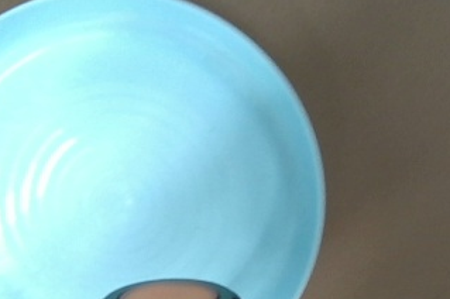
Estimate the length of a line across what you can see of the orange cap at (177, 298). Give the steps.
Actual size ≈ 2.3 cm
Opposite edges: (120, 298), (217, 298)
Apparent size = 217 − 120 = 97 px
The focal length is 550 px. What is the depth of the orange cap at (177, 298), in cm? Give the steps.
Distance = focal length × actual size ÷ apparent size = 550 × 2.3 ÷ 97 = 13.0 cm
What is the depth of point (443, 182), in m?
0.28
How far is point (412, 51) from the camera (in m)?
0.26
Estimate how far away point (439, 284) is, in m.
0.29
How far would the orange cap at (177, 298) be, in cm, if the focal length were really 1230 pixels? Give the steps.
Distance = focal length × actual size ÷ apparent size = 1230 × 2.3 ÷ 97 = 29.2 cm
